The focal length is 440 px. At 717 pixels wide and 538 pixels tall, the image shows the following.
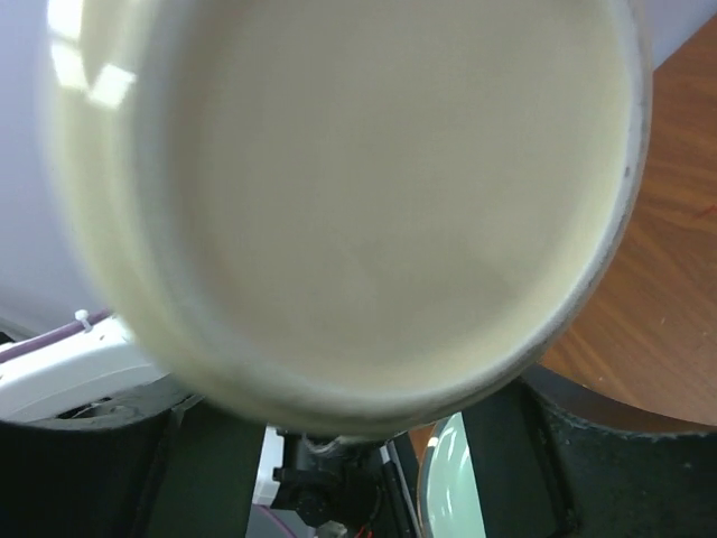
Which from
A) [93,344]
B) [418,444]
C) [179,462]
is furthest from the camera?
[418,444]

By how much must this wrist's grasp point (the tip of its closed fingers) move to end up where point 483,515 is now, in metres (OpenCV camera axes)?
(0.031, 0.044, -0.036)

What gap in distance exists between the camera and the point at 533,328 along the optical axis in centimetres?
6.5

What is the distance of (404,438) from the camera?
55.5cm

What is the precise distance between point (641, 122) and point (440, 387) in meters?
0.05

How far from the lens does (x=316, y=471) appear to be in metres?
0.44

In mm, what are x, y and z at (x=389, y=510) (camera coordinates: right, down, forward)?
(24, 261, 487)

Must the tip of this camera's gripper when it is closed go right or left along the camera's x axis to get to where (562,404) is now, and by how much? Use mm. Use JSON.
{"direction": "right", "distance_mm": 36}

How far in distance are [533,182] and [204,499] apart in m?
0.08

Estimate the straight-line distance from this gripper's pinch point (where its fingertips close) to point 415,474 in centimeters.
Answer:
42.5

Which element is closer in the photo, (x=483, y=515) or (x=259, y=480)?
(x=483, y=515)

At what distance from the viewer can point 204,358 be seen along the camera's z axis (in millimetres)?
54

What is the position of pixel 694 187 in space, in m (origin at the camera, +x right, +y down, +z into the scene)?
(0.344, -0.093, 0.458)

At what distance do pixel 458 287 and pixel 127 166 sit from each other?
0.04m

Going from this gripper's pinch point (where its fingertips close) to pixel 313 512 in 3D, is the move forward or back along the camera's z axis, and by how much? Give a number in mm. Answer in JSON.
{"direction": "forward", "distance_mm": 300}

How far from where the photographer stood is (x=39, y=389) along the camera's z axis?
0.32 meters

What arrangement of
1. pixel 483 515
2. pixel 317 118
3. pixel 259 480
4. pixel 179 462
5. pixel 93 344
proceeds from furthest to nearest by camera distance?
pixel 259 480 → pixel 93 344 → pixel 483 515 → pixel 179 462 → pixel 317 118

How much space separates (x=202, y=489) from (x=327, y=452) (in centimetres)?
40.5

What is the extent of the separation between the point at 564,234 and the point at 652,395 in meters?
0.40

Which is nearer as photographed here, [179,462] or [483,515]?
[179,462]

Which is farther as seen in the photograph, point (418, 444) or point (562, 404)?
point (418, 444)

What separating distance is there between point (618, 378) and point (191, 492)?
426 mm

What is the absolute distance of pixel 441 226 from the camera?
58 millimetres

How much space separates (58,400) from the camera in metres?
0.33

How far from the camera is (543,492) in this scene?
74mm

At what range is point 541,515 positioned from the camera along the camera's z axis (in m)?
0.08

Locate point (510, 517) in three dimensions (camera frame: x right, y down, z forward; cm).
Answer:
(3.0, 5.1, 9.2)
